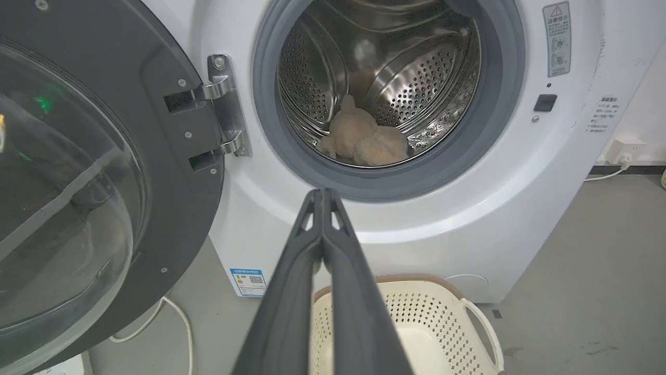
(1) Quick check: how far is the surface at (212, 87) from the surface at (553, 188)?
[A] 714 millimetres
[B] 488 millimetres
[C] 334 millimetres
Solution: B
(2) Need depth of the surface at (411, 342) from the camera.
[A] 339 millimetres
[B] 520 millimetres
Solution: B
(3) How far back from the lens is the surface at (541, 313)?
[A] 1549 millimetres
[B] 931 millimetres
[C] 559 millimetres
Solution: C
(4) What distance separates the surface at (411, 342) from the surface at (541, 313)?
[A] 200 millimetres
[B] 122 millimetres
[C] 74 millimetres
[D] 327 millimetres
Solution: D
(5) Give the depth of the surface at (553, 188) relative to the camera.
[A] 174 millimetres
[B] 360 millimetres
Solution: B
